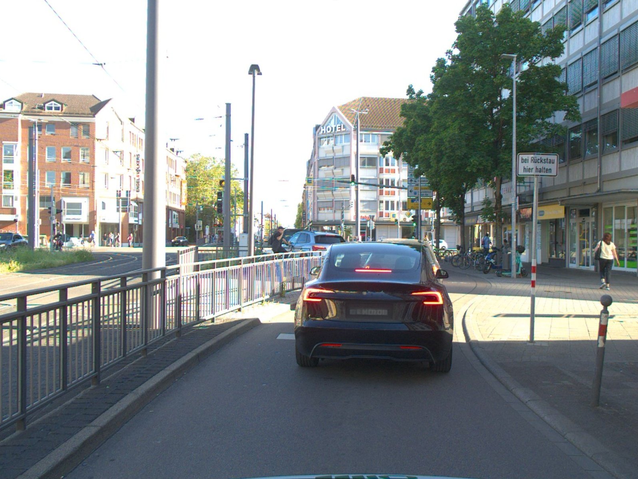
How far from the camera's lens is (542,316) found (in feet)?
41.1

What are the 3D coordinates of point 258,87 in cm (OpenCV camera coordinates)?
(-122, -293, 1300)

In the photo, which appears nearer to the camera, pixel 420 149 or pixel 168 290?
pixel 168 290

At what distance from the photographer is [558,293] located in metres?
17.8

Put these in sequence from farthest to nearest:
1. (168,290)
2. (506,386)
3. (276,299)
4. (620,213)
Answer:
(620,213) > (276,299) > (168,290) > (506,386)

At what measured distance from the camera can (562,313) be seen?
1300cm

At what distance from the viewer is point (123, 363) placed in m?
7.03

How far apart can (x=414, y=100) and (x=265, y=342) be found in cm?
3117

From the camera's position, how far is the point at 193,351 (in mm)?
7816

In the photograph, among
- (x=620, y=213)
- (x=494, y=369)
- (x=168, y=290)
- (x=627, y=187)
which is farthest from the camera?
(x=620, y=213)

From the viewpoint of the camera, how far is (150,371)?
6.66 meters

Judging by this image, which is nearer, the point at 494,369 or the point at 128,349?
the point at 128,349

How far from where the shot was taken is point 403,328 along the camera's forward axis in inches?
266

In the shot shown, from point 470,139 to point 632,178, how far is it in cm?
882

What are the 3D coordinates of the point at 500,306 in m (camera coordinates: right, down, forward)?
(4.05, 1.43, 14.30)

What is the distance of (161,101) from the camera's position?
31.8 ft

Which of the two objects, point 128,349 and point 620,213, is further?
point 620,213

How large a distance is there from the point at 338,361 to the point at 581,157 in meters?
27.1

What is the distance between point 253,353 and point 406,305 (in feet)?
8.06

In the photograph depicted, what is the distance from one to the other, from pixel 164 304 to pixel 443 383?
11.7 feet

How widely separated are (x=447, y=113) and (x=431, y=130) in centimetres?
166

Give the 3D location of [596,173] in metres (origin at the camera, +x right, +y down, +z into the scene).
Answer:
(12.87, -2.93, 29.59)

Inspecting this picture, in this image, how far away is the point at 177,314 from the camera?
8683 millimetres
